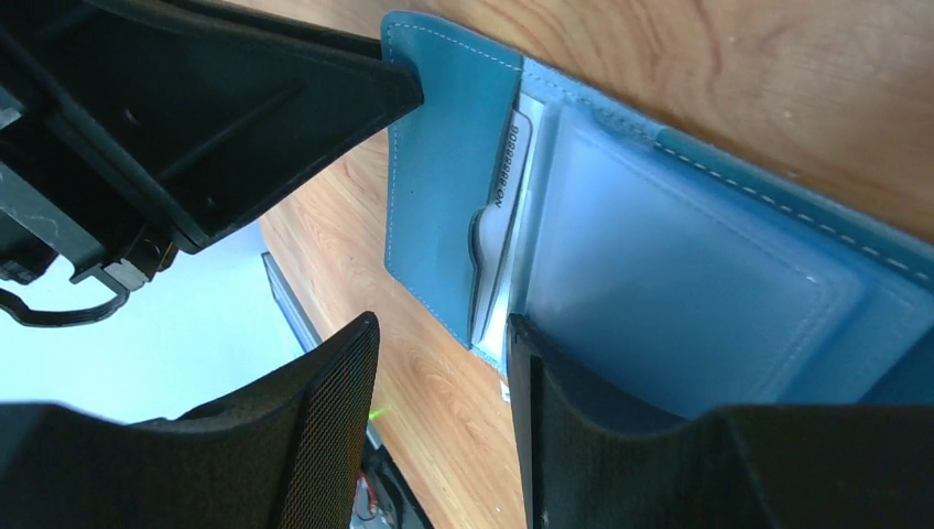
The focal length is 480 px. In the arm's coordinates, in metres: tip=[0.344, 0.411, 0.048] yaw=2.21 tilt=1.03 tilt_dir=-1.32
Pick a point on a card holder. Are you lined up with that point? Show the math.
Card holder: pixel (441, 187)
Spot straight below the gripper: (487, 306)
Gap right in the image ~ -0.026 m
Gap up in the image ~ 0.033 m
Image right, in the arm's axes = (cos(yaw), sin(yaw)) = (cos(2.21), sin(2.21)) = (-0.597, 0.803)
Image up, in the arm's axes = (-sin(yaw), cos(yaw)) = (-0.803, -0.597)
Move = gap right * image right + gap up * image up = -0.026 * (-0.597, 0.803) + 0.033 * (-0.803, -0.597) = (-0.011, -0.041) m
New position = tip + move = (0.344, 0.411) + (-0.011, -0.041) = (0.333, 0.370) m
Distance to move = sqrt((-0.011)**2 + (-0.041)**2) = 0.042 m
Lined up (within 0.02 m)? 0.042 >= 0.02, so no
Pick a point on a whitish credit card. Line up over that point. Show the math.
Whitish credit card: pixel (504, 209)
Spot straight below the gripper: (487, 306)
Gap right in the image ~ 0.005 m
Gap up in the image ~ 0.036 m
Image right, in the arm's axes = (cos(yaw), sin(yaw)) = (cos(2.21), sin(2.21)) = (-0.597, 0.803)
Image up, in the arm's axes = (-sin(yaw), cos(yaw)) = (-0.803, -0.597)
Move = gap right * image right + gap up * image up = 0.005 * (-0.597, 0.803) + 0.036 * (-0.803, -0.597) = (-0.032, -0.017) m
New position = tip + move = (0.344, 0.411) + (-0.032, -0.017) = (0.312, 0.394) m
Distance to move = sqrt((-0.032)**2 + (-0.017)**2) = 0.036 m
Lined up before moving (within 0.02 m)? 0.036 >= 0.02, so no
